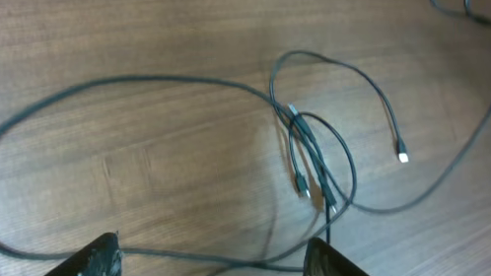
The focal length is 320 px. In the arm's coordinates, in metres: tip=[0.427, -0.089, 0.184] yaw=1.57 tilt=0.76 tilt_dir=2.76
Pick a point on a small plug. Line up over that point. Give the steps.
Small plug: at (300, 180)
Where the gripper would land: (137, 227)
Gap right in the picture ≈ 0.168 m
Gap up in the picture ≈ 0.047 m
Picture right, in the arm's axes = (cos(yaw), sin(yaw)) = (cos(1.57), sin(1.57)) = (0.001, 1.000)
Picture up, in the arm's axes = (-sin(yaw), cos(yaw)) = (-1.000, 0.001)
Move = gap right × picture right + gap up × picture up = 0.168 × (0.001, 1.000) + 0.047 × (-1.000, 0.001) = (-0.047, 0.168) m
Target = tip + move = (0.427, -0.089) + (-0.047, 0.168) = (0.380, 0.079) m
Distance to move = √((-0.047)² + 0.168²) = 0.174 m
Lined up already (within 0.02 m)? 0.174 ≥ 0.02, so no
